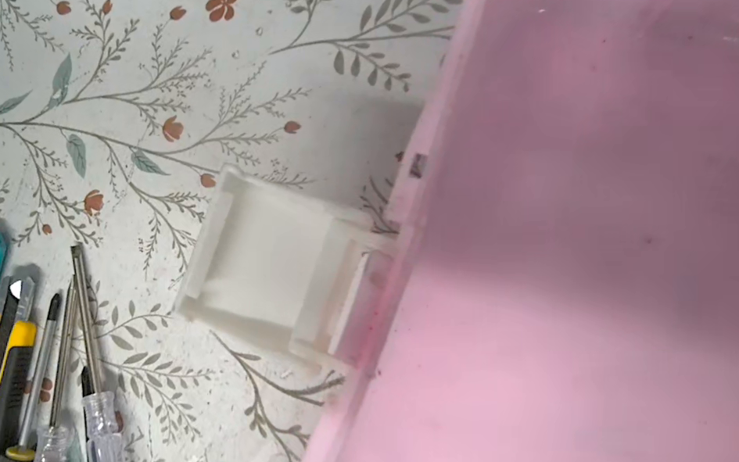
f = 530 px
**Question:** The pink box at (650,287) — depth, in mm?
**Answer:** About 220 millimeters.

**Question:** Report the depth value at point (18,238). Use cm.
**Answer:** Maybe 23.9 centimeters.

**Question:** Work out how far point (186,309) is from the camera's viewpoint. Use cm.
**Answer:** It's 15.6 centimeters away.

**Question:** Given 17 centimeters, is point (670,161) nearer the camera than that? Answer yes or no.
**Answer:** No.

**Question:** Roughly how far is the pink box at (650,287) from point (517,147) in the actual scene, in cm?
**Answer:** roughly 6.2 centimeters

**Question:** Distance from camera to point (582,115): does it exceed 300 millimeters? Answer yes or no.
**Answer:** No.

